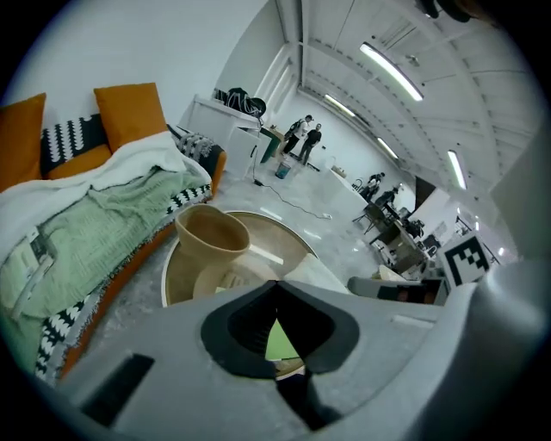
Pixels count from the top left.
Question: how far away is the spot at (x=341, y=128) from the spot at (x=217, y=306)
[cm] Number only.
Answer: 628.1

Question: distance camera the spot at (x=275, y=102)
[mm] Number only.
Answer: 2992

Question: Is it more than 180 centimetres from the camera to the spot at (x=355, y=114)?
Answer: Yes.

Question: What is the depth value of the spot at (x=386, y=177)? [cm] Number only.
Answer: 493.4

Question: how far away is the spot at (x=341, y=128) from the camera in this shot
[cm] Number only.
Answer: 434.5

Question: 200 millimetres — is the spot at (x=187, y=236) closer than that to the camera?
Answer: No.

